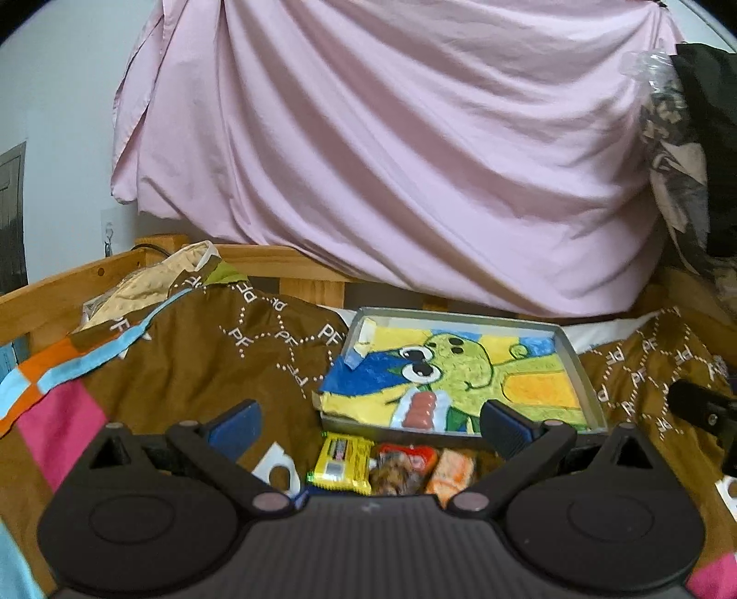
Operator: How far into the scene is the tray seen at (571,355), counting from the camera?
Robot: 47.0 centimeters
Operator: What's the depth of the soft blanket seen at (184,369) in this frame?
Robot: 32.3 centimeters
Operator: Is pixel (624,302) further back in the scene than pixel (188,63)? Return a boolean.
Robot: True
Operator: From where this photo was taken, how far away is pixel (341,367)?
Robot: 45.1 centimeters
